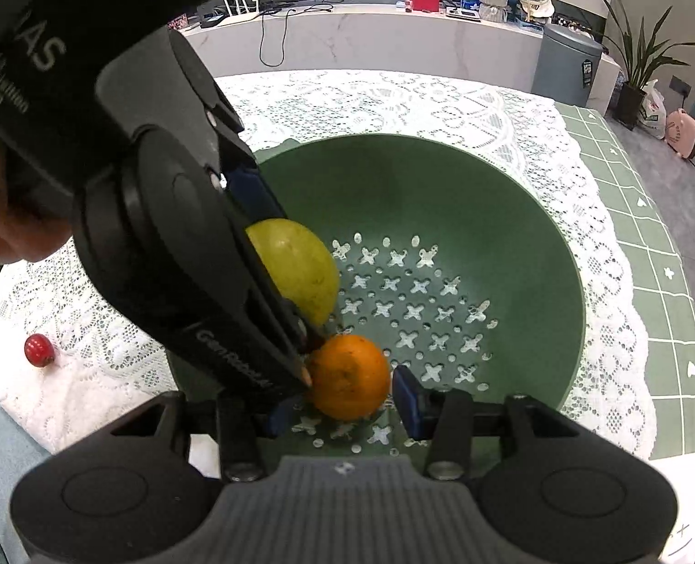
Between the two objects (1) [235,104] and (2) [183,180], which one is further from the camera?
(1) [235,104]

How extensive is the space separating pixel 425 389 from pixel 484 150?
0.976 feet

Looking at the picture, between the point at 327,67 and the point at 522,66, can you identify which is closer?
the point at 522,66

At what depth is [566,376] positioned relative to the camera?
0.11 meters

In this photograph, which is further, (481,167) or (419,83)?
(419,83)

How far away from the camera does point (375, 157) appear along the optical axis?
0.20 meters

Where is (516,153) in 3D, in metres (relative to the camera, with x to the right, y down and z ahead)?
(0.179, -0.138, 0.316)

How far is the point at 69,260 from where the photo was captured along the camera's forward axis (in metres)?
0.28

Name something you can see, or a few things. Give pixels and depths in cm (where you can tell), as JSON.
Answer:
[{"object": "lace cloth", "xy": [122, 331]}, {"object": "pear", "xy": [298, 267], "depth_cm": 16.1}, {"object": "small red fruit", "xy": [38, 350]}, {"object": "grey bin", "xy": [566, 61], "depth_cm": 87.0}]

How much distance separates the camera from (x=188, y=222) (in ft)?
0.21

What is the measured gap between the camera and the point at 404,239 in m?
0.24

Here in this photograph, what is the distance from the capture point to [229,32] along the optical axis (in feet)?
4.00

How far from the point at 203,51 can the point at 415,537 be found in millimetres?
1880

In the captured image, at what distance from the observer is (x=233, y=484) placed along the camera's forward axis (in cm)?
5.0

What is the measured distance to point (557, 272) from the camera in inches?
5.86

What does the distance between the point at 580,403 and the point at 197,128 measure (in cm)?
24.9

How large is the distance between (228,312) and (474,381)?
16.6 cm

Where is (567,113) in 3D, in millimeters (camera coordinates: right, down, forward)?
(319, -247, 379)
